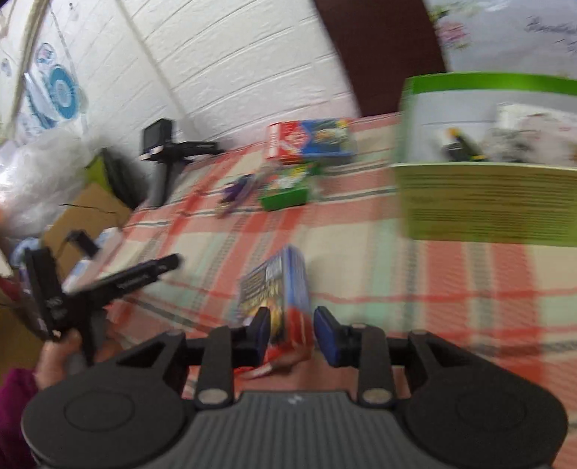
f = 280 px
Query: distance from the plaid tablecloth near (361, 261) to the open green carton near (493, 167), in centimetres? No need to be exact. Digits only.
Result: 12
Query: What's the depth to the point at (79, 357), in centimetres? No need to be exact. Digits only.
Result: 19
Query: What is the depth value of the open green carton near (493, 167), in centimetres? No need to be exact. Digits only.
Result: 12
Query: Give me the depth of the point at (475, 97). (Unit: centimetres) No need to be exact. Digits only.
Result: 25
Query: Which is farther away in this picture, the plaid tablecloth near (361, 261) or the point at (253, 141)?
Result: point at (253, 141)
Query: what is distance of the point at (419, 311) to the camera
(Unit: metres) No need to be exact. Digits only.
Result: 0.15
